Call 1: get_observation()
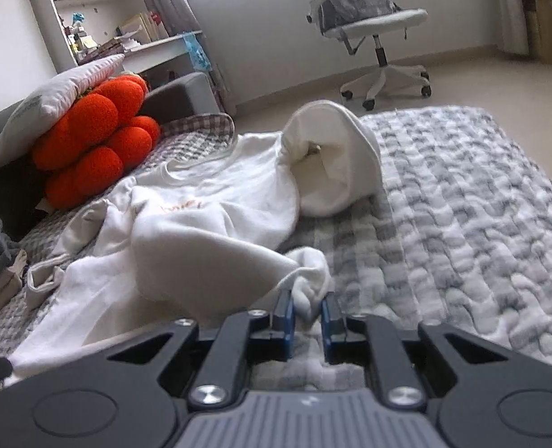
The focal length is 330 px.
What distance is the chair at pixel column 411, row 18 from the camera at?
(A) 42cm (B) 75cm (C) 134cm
C
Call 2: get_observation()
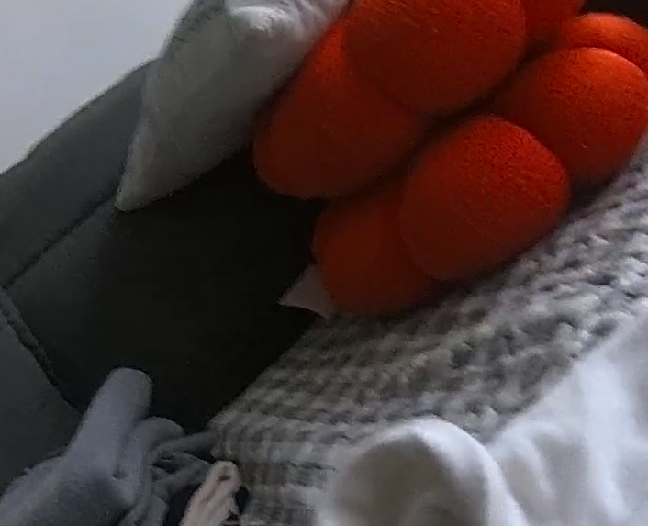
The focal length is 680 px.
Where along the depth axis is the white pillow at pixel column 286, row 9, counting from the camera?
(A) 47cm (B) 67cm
A
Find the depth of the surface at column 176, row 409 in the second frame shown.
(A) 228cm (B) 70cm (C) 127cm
B
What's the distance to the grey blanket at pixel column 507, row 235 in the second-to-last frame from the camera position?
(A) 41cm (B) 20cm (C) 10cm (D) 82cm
B
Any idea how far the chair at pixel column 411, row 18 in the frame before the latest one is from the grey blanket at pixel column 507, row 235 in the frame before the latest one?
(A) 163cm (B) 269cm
A
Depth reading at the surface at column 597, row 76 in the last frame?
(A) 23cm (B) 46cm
B
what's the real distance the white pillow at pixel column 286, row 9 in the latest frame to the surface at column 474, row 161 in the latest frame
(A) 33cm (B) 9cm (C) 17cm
C
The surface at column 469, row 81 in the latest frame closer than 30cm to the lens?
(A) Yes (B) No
B
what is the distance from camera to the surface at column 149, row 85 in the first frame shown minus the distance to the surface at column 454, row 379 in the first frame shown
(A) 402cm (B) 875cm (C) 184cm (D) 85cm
C
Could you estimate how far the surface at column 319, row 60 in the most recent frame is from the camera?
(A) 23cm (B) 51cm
B
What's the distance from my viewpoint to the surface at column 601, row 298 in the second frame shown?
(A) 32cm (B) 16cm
A
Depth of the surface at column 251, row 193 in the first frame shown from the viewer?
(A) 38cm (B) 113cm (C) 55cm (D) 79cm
A
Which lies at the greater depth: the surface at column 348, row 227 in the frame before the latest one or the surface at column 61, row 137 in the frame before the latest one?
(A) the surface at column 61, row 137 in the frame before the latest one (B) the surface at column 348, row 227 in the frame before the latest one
A
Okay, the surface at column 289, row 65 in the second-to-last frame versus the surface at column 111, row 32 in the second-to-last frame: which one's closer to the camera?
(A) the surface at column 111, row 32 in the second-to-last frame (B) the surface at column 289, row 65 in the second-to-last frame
A
